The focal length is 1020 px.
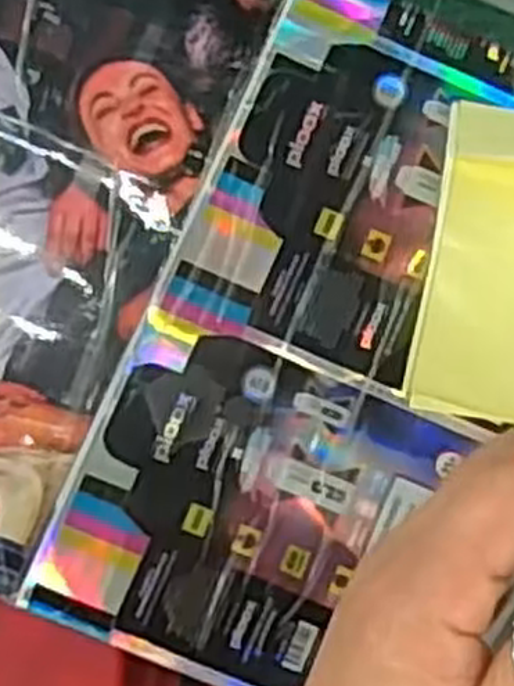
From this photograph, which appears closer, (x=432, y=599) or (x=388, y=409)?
(x=432, y=599)

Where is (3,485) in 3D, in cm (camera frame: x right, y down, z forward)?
(-11.2, 6.3, 48.0)

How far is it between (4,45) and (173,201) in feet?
0.345

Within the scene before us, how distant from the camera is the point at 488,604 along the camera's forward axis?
22.2 centimetres

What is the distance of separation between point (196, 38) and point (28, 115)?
85mm

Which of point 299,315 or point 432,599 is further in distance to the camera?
point 299,315

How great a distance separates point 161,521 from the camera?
47.7 cm

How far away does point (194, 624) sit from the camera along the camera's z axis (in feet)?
1.562

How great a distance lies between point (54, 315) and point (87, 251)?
32 mm

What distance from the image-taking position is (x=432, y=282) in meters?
0.448

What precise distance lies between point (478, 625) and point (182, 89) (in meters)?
0.317

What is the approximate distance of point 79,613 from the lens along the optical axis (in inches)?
19.10

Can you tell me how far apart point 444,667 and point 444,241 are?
25.7cm

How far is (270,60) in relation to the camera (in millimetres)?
468

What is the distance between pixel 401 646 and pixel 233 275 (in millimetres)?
273

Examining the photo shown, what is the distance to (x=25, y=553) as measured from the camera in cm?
48.1

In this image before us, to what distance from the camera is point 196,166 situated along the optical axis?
0.473 meters

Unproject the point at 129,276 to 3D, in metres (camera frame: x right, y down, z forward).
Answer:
(-0.058, -0.031, 0.475)

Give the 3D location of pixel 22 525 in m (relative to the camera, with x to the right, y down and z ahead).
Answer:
(-0.103, 0.081, 0.480)

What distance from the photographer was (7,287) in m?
0.479
